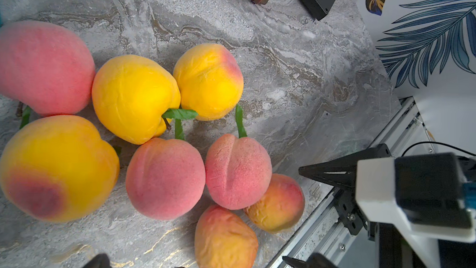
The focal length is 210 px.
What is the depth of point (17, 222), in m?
0.186
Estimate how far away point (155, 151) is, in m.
0.187
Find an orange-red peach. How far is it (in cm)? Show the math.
Location: (226, 241)
Edges: (195, 230), (252, 266)
Apparent size = sqrt((252 - 195)**2 + (266 - 230)**2) = 67 px
Actual size ~ 6.6 cm
Distance from the camera = focal length * actual size / apparent size = 210 * 6.6 / 67 = 20.7 cm
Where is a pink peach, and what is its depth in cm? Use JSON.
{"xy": [238, 164], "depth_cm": 20.1}
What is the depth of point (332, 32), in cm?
41.3
